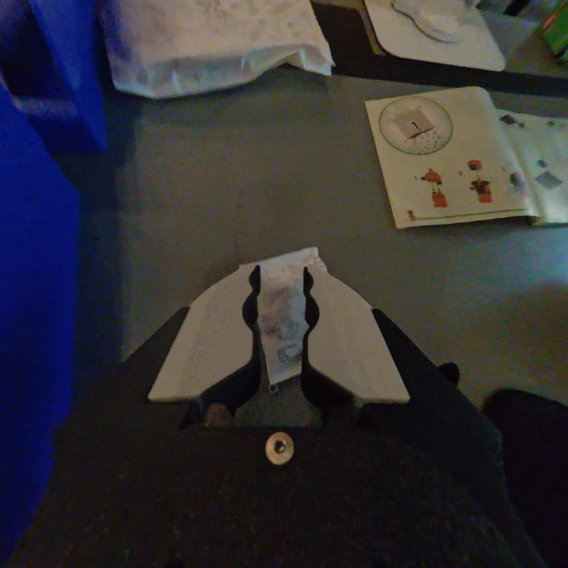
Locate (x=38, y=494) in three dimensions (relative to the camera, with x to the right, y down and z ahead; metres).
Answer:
(-0.125, 0.107, 0.121)

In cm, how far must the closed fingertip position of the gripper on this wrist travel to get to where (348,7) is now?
44.8

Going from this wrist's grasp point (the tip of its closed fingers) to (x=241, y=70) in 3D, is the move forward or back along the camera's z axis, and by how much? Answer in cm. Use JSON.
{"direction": "forward", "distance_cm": 9.2}

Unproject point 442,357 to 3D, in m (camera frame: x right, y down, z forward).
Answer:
(0.147, 0.068, 0.221)

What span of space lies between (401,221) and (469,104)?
18.4 cm

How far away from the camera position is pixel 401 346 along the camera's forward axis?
7.8 cm

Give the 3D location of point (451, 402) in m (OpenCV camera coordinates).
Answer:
(0.044, 0.031, 0.062)

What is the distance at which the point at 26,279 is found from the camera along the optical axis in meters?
0.12

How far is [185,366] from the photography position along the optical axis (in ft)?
0.23

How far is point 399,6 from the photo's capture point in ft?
1.17

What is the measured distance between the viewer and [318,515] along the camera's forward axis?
0.04 meters

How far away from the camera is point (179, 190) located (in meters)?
0.21

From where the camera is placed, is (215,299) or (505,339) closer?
(215,299)

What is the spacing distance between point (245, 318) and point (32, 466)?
5.24 inches

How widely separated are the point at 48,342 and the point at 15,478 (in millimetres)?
63

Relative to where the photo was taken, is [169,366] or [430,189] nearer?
[169,366]

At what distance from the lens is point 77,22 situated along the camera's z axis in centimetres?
17.6

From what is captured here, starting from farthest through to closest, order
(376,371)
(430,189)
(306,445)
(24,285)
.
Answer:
(430,189)
(24,285)
(376,371)
(306,445)

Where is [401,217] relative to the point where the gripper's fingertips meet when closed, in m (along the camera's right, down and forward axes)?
(0.125, -0.061, 0.108)

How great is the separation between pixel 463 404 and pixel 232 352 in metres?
0.07

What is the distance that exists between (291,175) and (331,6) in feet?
0.99

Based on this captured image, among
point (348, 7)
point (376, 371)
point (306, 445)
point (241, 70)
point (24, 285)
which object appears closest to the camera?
point (306, 445)

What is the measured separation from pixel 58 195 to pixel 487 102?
45.2 centimetres

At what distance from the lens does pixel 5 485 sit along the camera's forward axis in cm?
10.1

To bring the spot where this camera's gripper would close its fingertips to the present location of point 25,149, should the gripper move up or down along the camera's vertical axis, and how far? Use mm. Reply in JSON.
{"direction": "up", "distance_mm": 65}

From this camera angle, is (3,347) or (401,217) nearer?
(3,347)

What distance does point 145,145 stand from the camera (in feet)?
0.72
